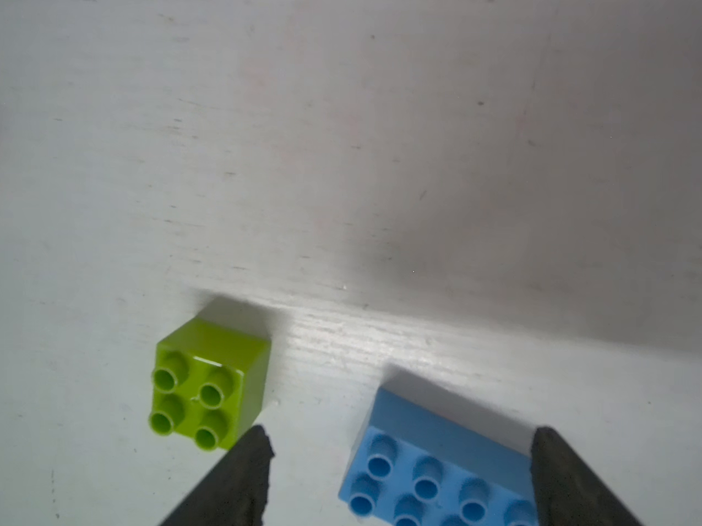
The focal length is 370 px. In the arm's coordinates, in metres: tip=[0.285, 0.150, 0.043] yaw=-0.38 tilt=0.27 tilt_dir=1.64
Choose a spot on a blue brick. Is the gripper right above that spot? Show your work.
Blue brick: pixel (434, 479)
Going straight down, the gripper lands at: (406, 362)
Gap right in the picture ≈ 0.011 m
Gap up in the picture ≈ -0.026 m
Picture right, in the arm's axes = (cos(yaw), sin(yaw)) = (cos(-0.38), sin(-0.38)) = (0.929, -0.371)
Picture up, in the arm's axes = (-sin(yaw), cos(yaw)) = (0.371, 0.929)
Move = gap right × picture right + gap up × picture up = 0.011 × (0.929, -0.371) + (-0.026) × (0.371, 0.929) = (0.001, -0.028) m
Target = tip + move = (0.285, 0.150) + (0.001, -0.028) = (0.286, 0.122) m
Distance to move = √(0.001² + (-0.028)²) = 0.028 m
Lined up (within 0.02 m)? 0.028 ≥ 0.02, so no
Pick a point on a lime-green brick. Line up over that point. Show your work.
Lime-green brick: pixel (210, 371)
Going straight down, the gripper lands at: (406, 362)
Gap right in the picture ≈ -0.063 m
Gap up in the picture ≈ 0.004 m
Picture right, in the arm's axes = (cos(yaw), sin(yaw)) = (cos(-0.38), sin(-0.38)) = (0.929, -0.371)
Picture up, in the arm's axes = (-sin(yaw), cos(yaw)) = (0.371, 0.929)
Move = gap right × picture right + gap up × picture up = -0.063 × (0.929, -0.371) + 0.004 × (0.371, 0.929) = (-0.057, 0.027) m
Target = tip + move = (0.285, 0.150) + (-0.057, 0.027) = (0.228, 0.177) m
Distance to move = √((-0.057)² + 0.027²) = 0.063 m
Already lined up (within 0.02 m)? 0.063 ≥ 0.02, so no
